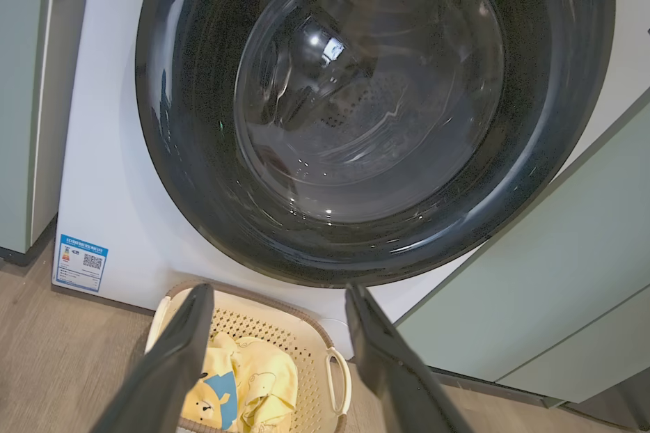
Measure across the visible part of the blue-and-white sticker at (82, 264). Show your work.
Physical size ~ 7.2 cm
Edge pixels: (57, 258), (103, 269)
Size in pixels = sqrt((103 - 57)**2 + (269 - 258)**2) = 47 px
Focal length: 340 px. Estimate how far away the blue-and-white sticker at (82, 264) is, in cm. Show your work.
Depth = focal length * physical size / size in pixels = 340 * 7.2 / 47 = 52.1 cm
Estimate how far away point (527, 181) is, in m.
0.405
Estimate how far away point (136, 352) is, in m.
0.578
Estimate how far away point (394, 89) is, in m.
0.388
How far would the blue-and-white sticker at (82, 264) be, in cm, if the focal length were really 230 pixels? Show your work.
Depth = focal length * physical size / size in pixels = 230 * 7.2 / 47 = 35.2 cm
